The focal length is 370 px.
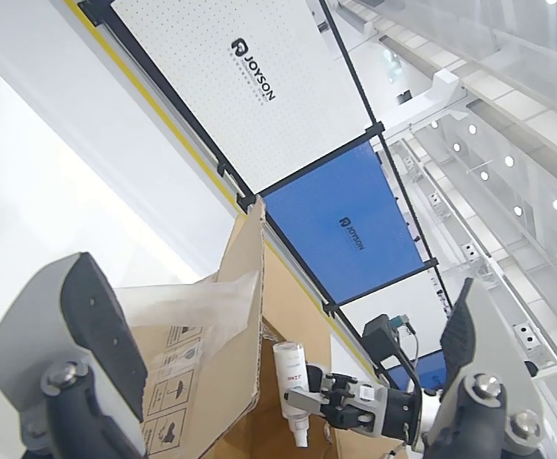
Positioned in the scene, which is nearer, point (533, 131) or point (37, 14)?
point (37, 14)

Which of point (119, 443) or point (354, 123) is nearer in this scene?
point (119, 443)

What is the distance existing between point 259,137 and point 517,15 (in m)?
5.37

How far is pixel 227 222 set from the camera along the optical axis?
2.52 m

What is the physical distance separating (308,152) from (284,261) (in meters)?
0.98

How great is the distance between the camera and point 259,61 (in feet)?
7.59

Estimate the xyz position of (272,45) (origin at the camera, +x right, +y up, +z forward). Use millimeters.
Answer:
(-35, 1104, 2262)

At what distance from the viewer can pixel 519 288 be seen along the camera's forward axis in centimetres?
647.8

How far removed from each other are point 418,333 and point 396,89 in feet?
17.28

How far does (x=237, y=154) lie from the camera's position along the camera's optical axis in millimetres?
2659

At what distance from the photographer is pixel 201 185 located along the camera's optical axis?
7.865 ft

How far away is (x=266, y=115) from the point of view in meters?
2.50

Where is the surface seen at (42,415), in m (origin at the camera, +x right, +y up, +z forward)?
(-0.054, -0.042, 0.076)

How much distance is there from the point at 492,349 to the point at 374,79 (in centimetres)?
808.9

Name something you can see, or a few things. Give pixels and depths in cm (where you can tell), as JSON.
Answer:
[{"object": "held bottle", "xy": [289, 366], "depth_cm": 44.4}, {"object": "box", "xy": [241, 286]}]

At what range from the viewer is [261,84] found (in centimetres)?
238.6

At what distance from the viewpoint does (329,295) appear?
3.51 m

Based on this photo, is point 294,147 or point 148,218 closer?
point 148,218
